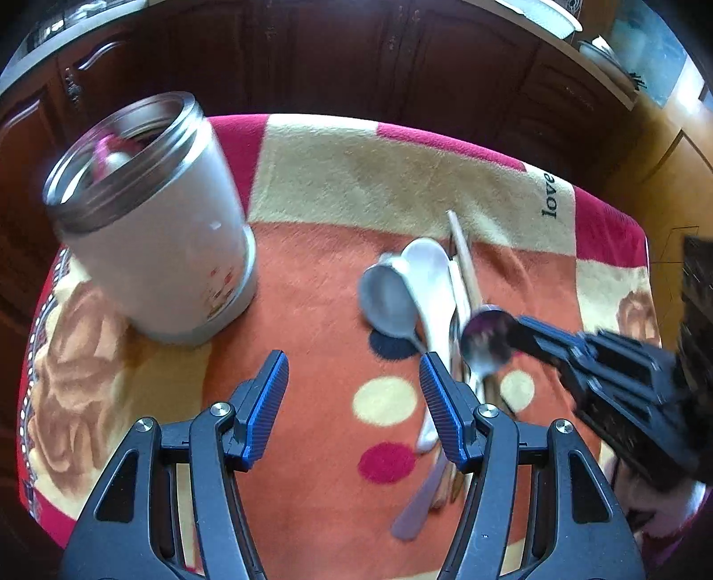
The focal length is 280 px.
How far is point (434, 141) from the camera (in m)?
0.214
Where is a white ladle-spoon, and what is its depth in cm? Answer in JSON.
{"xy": [429, 275], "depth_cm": 18.4}
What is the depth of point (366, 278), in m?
0.182
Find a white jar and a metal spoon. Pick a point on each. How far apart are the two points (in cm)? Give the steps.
White jar: at (161, 234), depth ≈ 8.9 cm
Metal spoon: at (387, 304), depth ≈ 18.4 cm
Gap in the image plane ≈ 10.4 cm
Depth gap = 18.4 - 8.9 = 9.5 cm
Total distance = √(gap in the image plane² + depth gap²) = √(10.4² + 9.5²) = 14.1 cm
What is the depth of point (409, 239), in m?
0.220
